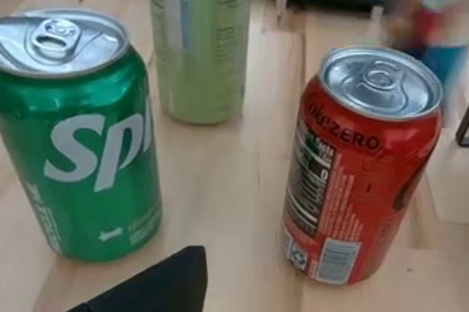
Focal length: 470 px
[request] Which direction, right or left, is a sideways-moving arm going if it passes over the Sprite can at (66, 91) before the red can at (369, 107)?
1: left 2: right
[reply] 2
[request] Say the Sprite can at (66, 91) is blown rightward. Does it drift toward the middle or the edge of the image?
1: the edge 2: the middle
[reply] 2
